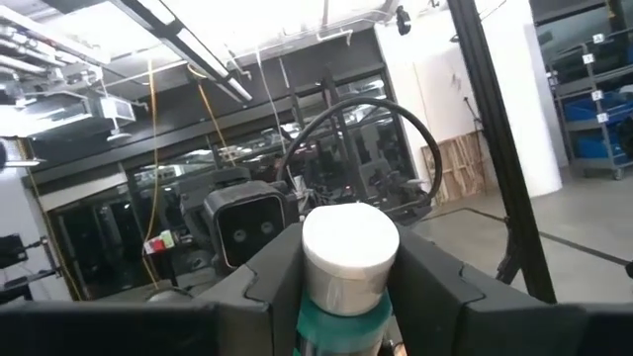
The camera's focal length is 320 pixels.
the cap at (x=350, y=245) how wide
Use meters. 0.023 meters
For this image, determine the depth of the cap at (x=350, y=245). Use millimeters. 85 millimeters
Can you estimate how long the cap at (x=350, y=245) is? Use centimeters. 3.2 centimeters
